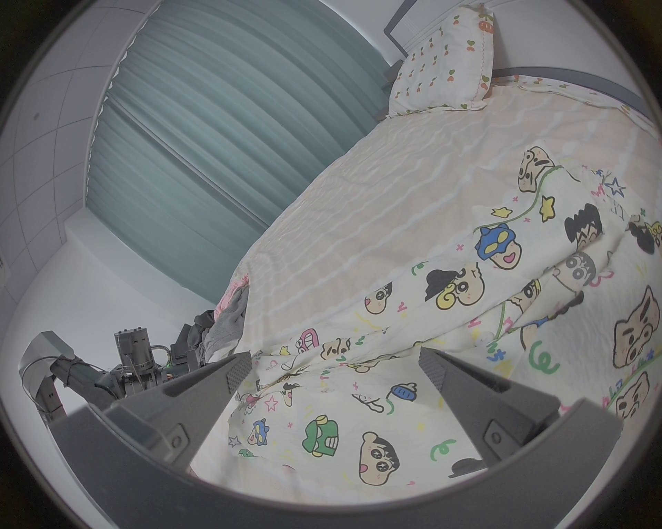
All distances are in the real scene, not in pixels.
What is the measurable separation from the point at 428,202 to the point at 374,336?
21.1 centimetres

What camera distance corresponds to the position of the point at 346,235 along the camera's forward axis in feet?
1.223

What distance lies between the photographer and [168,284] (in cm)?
190.2

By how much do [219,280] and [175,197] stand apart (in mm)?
1095

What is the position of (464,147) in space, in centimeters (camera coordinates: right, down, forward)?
(24.2, -21.2, 23.7)

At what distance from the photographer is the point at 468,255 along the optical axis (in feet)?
0.496

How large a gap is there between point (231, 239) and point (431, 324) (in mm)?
1936

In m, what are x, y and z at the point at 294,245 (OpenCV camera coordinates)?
(-0.122, -0.064, 0.597)

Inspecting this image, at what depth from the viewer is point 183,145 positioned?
3.560 ft

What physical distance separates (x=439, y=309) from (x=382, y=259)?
13.1cm

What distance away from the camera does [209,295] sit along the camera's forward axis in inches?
85.86

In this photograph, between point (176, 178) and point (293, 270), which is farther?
point (176, 178)

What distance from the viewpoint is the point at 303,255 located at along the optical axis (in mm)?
478

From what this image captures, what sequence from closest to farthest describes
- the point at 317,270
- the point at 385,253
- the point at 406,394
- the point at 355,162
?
the point at 406,394, the point at 385,253, the point at 317,270, the point at 355,162

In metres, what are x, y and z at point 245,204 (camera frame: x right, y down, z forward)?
(-0.774, -0.554, 1.492)

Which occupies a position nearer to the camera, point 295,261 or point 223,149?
point 295,261

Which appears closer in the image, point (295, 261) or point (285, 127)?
point (295, 261)

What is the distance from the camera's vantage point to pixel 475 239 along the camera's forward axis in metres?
0.147

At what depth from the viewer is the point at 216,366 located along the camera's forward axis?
0.204 feet

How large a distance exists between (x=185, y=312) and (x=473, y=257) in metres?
2.840

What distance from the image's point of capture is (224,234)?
1650 millimetres

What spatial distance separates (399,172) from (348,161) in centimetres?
54.3

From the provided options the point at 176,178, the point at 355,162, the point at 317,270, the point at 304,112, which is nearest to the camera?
the point at 317,270
